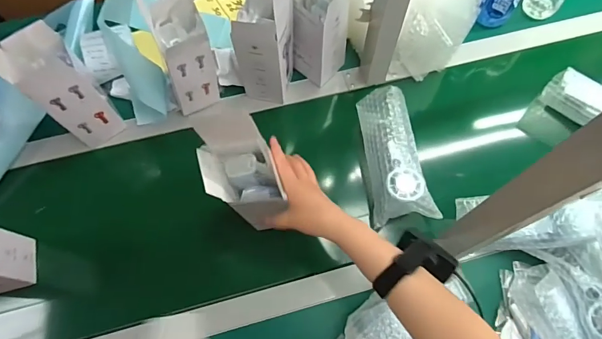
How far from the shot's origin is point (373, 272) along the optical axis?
425mm

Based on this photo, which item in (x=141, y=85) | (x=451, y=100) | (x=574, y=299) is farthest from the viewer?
(x=451, y=100)

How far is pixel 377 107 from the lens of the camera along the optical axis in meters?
0.617

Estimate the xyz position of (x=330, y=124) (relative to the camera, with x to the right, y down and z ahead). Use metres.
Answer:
(0.083, -0.123, 1.061)

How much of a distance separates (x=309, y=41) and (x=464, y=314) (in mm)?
474

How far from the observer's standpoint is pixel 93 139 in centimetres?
65.6

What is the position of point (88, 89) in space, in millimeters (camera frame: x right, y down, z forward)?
(-317, -120, 585)

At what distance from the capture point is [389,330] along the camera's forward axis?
49.1 cm

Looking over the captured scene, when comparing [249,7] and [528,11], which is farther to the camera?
[528,11]

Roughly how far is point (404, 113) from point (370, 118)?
0.055m

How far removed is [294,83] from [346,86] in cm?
9.7

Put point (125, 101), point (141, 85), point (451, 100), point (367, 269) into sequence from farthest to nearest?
point (451, 100), point (125, 101), point (141, 85), point (367, 269)

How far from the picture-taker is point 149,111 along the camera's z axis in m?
0.663

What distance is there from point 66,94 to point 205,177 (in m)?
0.268

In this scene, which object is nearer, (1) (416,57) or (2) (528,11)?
(1) (416,57)

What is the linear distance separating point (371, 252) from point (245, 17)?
380 millimetres

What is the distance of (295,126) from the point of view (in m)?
0.818

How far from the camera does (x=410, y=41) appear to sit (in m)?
0.659

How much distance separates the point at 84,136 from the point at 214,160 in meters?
0.298

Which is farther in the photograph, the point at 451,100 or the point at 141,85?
the point at 451,100

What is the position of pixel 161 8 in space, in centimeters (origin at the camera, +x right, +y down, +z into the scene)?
(-19.3, -22.3, 54.5)

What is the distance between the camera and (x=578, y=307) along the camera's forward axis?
0.498m

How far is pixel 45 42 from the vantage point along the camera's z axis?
21.23 inches
